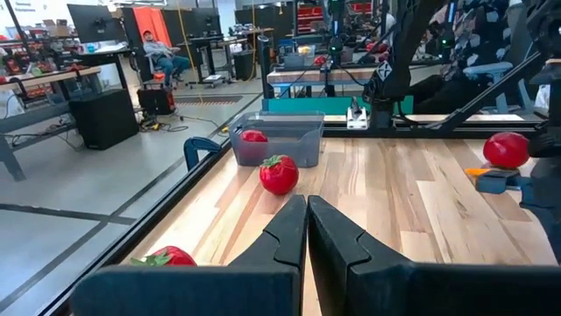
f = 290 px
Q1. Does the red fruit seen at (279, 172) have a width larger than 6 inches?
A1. no

